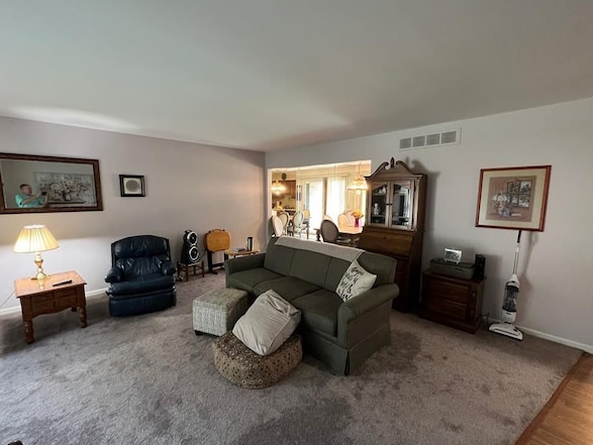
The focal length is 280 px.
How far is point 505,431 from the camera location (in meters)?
1.83

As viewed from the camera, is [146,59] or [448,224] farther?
[448,224]

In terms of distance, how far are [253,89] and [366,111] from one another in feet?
4.29

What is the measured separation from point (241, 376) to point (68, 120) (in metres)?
3.86

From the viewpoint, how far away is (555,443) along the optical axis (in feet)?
5.78

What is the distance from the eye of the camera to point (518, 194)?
3.13 meters

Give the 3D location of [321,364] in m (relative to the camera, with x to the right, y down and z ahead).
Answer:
(0.23, 1.30, 2.50)

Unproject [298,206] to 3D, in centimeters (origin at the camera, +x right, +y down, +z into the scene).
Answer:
(6, -55, 970)

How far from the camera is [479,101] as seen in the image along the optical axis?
2.78m

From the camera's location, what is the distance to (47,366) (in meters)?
2.42

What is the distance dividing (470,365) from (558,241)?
64.7 inches

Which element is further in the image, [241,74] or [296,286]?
[296,286]

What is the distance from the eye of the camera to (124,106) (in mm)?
2951

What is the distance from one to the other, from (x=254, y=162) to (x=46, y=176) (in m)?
3.40

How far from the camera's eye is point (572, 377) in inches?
94.4

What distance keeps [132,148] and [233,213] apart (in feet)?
6.96

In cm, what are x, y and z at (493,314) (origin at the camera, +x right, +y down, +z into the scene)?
(238, 112, 337)

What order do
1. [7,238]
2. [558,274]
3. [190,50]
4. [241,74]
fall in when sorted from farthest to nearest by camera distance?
1. [7,238]
2. [558,274]
3. [241,74]
4. [190,50]

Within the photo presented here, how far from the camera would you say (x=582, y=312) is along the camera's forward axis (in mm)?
2835

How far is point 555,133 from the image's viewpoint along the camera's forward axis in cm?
289

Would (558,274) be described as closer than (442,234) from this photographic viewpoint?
Yes

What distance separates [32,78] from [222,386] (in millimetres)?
2932

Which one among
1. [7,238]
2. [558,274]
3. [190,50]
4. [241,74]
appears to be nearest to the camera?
[190,50]
